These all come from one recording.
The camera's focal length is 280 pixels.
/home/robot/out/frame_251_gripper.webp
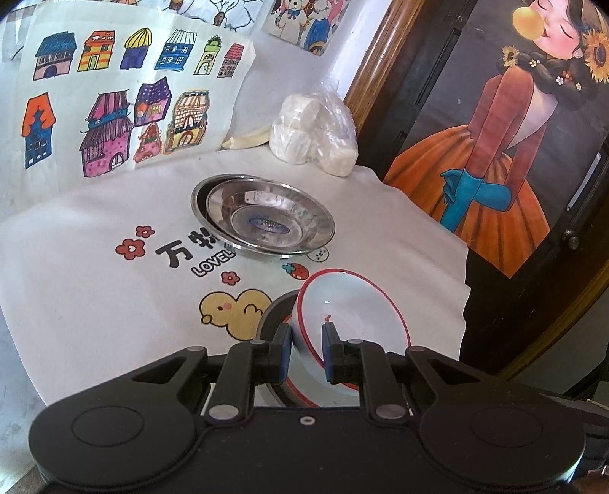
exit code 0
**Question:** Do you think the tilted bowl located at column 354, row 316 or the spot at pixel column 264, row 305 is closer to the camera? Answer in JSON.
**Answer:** {"answer": "tilted bowl located at column 354, row 316"}

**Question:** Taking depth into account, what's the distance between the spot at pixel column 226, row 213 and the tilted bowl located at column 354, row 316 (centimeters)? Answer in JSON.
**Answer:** {"answer_cm": 20.3}

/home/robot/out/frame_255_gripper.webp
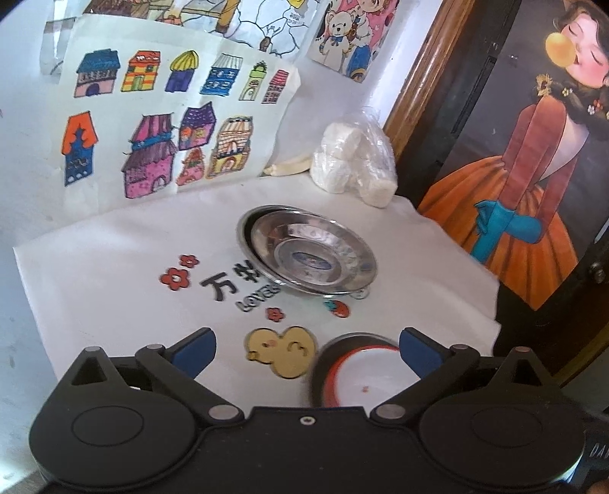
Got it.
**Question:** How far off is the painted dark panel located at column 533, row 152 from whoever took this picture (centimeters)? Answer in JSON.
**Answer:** {"answer_cm": 62.4}

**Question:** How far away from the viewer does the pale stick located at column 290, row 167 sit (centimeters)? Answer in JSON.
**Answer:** {"answer_cm": 53.5}

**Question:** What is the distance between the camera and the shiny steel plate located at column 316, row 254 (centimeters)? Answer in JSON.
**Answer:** {"answer_cm": 36.8}

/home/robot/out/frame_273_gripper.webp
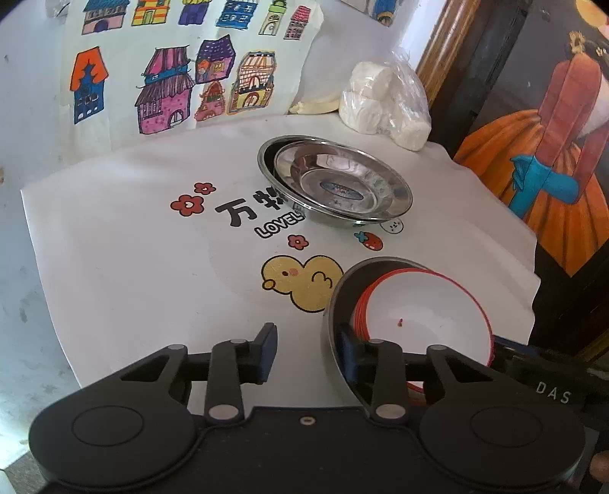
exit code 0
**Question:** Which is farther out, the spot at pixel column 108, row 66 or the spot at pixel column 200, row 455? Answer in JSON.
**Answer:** {"answer": "spot at pixel column 108, row 66"}

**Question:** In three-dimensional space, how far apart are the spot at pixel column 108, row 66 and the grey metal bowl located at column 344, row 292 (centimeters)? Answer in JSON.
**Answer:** {"answer_cm": 31.0}

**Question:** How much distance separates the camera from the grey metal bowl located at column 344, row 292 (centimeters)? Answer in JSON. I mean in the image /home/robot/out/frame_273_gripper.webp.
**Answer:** {"answer_cm": 15.9}

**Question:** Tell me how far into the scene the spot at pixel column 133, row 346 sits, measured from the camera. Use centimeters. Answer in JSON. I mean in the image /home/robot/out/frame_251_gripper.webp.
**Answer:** {"answer_cm": 17.8}

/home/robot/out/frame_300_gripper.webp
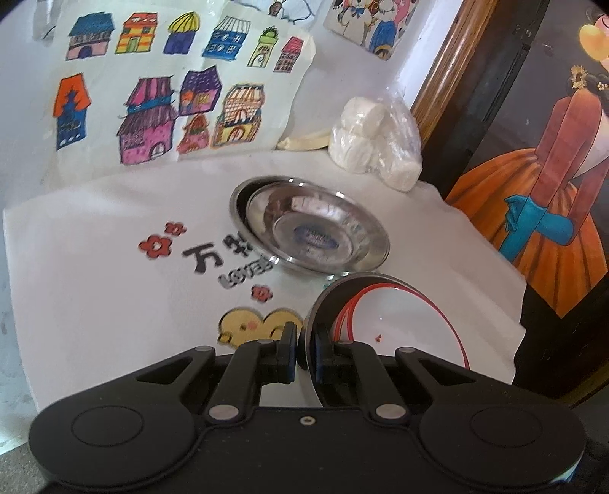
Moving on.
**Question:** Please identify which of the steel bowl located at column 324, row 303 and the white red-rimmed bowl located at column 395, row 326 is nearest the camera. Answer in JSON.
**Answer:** {"answer": "steel bowl"}

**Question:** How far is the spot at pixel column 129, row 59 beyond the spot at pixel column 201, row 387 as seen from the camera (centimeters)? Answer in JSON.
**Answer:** {"answer_cm": 11.6}

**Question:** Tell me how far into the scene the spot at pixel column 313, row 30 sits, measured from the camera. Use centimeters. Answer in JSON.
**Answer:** {"answer_cm": 32.5}

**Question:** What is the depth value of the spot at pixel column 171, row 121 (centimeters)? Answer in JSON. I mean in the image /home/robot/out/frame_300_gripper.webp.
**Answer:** {"answer_cm": 29.3}

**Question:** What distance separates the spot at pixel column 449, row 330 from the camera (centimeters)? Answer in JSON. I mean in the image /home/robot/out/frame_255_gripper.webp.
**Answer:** {"answer_cm": 36.7}

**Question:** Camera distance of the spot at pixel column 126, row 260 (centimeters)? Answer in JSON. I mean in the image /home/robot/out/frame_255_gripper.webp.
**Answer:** {"answer_cm": 24.9}

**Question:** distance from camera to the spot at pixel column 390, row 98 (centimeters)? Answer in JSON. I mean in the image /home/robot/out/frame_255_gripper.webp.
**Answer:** {"answer_cm": 63.6}

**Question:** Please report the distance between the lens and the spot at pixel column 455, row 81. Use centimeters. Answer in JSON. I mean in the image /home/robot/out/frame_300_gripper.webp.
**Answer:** {"answer_cm": 50.3}

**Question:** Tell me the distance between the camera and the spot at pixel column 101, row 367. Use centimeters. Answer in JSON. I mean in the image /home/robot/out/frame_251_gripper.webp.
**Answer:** {"answer_cm": 15.3}

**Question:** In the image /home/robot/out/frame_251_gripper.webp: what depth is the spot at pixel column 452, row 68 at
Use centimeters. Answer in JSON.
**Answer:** {"answer_cm": 64.9}

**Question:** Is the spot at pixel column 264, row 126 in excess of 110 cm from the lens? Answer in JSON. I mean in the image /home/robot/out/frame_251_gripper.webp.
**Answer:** {"answer": false}

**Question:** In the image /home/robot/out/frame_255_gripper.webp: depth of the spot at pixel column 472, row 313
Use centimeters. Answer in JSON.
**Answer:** {"answer_cm": 42.1}

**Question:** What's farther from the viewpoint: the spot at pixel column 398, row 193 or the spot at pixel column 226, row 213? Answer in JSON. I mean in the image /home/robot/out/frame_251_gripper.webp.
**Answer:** {"answer": "spot at pixel column 398, row 193"}

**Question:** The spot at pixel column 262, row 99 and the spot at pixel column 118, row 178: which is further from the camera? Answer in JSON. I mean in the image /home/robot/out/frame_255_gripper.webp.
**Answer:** {"answer": "spot at pixel column 262, row 99"}

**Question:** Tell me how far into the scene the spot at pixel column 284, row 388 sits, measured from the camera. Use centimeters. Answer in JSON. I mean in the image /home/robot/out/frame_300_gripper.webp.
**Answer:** {"answer_cm": 18.7}

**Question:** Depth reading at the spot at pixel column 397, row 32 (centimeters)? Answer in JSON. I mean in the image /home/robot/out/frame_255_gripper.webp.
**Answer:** {"answer_cm": 51.9}

